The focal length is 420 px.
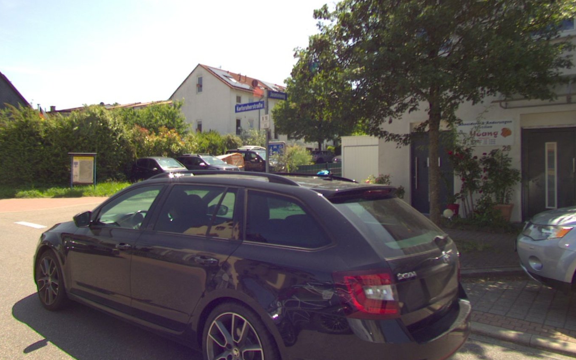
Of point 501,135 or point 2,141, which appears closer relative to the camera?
point 501,135

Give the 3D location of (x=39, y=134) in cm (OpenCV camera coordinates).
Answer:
(-1140, -201, 1822)

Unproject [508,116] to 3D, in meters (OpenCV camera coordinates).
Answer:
(4.92, -1.41, 10.18)

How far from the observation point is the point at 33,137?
60.4 feet

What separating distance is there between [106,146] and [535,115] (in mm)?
17643

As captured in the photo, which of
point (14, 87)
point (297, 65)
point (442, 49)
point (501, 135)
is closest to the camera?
point (442, 49)

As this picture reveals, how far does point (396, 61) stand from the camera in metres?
6.86

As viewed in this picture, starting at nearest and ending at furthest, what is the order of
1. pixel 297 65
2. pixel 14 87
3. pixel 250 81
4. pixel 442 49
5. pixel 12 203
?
pixel 442 49, pixel 297 65, pixel 12 203, pixel 14 87, pixel 250 81

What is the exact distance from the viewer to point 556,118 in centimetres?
978

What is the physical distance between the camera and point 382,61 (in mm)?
6375

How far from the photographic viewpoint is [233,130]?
50061 mm

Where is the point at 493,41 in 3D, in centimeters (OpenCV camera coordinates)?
(293, -196, 642)

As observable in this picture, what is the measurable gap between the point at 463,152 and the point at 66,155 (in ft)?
56.3

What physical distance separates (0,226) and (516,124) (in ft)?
41.1

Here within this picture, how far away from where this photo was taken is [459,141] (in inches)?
410

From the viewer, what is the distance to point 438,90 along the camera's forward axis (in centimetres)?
756

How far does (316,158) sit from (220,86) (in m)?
15.2

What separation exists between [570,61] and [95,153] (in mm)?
18701

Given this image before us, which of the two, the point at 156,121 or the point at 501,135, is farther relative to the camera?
the point at 156,121

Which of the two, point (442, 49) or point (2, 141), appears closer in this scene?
point (442, 49)

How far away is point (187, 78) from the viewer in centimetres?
5313

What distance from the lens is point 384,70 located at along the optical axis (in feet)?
20.8

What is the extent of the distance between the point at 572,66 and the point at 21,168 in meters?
19.9
